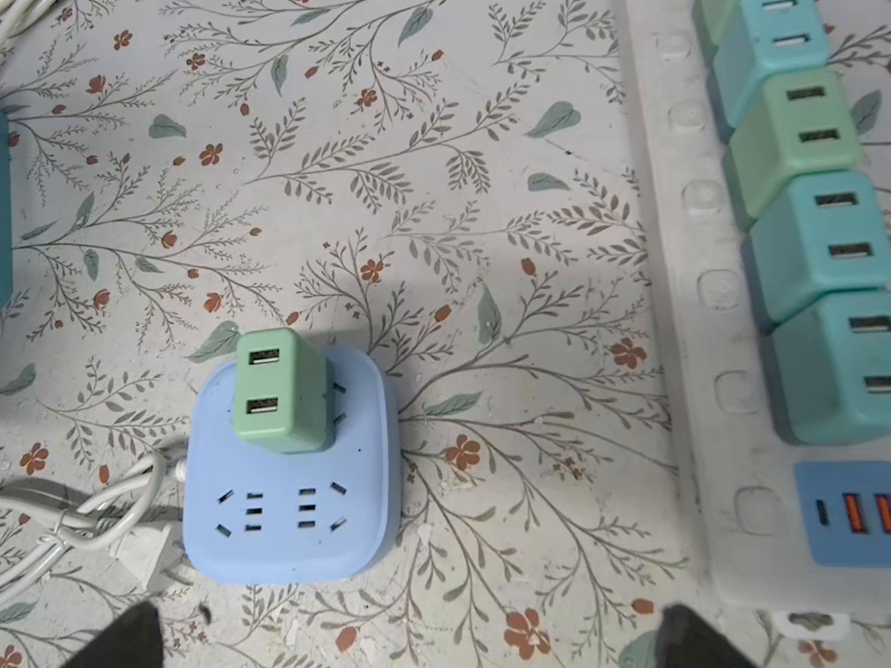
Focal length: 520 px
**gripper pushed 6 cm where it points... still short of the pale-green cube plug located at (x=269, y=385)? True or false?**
True

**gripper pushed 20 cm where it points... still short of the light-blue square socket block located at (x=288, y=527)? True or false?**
False

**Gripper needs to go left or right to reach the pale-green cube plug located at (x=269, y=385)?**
left

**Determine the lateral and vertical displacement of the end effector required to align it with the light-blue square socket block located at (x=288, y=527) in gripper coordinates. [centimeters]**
It's 5.0 cm to the left and 8.2 cm down.

